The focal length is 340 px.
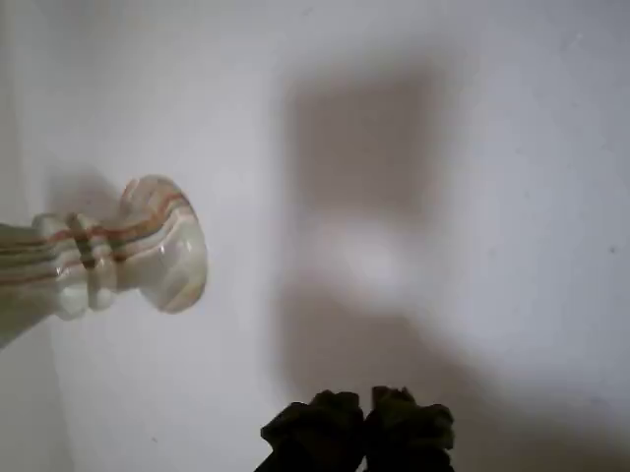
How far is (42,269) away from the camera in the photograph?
11.8 centimetres

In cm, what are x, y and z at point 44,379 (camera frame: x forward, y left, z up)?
(41.9, 29.7, -14.8)

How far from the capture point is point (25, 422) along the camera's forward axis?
0.414 meters

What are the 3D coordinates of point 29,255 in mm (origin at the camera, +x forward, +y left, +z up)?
(117, 88, 1)

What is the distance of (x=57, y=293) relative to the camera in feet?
0.396

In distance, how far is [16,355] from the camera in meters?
0.398

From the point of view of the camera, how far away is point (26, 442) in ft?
1.371

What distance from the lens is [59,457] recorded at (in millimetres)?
444

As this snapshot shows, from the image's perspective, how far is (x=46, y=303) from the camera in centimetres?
12.0

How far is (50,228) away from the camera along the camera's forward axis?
0.404 feet

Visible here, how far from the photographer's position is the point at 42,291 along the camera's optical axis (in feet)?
0.386
